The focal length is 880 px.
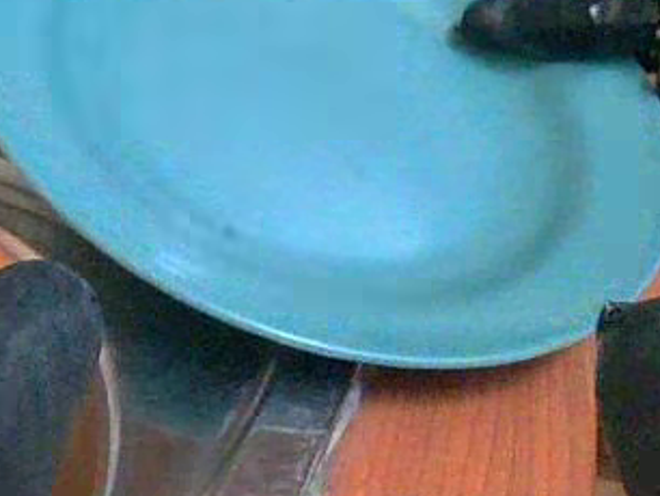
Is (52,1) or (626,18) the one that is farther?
(626,18)

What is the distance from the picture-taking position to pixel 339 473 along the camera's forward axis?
0.203m

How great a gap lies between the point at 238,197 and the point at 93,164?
0.043 meters

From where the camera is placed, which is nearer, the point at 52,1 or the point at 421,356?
the point at 421,356

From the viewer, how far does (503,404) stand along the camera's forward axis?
0.782ft

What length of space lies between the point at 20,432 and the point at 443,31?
286mm

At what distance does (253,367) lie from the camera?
21.6 centimetres

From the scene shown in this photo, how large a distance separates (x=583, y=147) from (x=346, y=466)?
15.4 cm

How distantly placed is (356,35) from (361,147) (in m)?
0.057

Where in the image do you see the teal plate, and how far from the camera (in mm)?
(281, 93), 283 mm

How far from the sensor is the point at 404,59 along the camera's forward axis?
31.9cm

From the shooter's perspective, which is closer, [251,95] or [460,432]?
[460,432]

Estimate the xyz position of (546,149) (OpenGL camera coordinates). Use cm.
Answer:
(7.5, 3.4, -30.7)

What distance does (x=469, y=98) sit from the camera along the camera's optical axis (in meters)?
0.318

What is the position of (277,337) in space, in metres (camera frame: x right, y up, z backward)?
(-0.013, -0.022, -0.207)

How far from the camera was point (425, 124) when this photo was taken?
30.1 cm

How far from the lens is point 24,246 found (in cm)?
23.2

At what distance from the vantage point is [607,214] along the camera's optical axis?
0.276 meters
